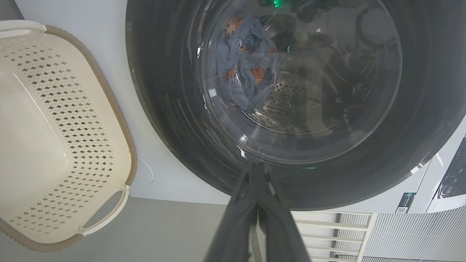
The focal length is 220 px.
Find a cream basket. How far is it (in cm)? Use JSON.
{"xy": [113, 117], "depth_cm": 38.5}
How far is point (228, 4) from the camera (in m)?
0.287
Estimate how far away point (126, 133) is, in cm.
40.4
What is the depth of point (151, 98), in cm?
32.5
